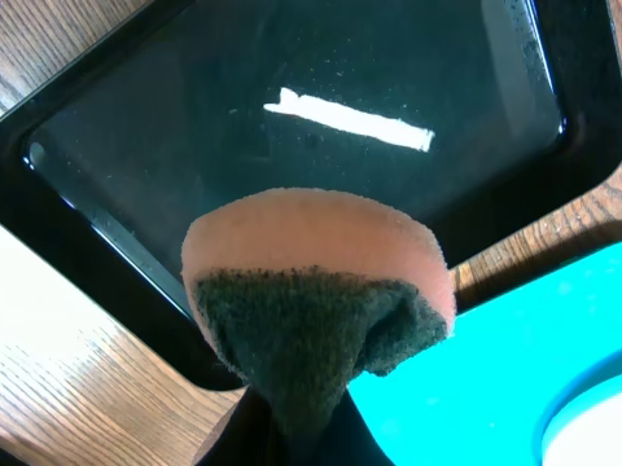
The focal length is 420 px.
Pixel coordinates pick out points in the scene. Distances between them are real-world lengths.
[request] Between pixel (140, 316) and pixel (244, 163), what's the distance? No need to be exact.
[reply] ~10 cm
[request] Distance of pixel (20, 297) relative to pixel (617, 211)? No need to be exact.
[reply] ~38 cm
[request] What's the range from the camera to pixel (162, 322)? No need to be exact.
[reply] ~24 cm
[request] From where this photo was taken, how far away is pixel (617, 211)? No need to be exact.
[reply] ~28 cm
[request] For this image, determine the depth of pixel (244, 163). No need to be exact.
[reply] ~22 cm
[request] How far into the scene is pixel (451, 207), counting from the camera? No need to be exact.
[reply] ~26 cm
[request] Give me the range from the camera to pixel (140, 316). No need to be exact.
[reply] ~23 cm
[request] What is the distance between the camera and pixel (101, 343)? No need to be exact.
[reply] ~27 cm
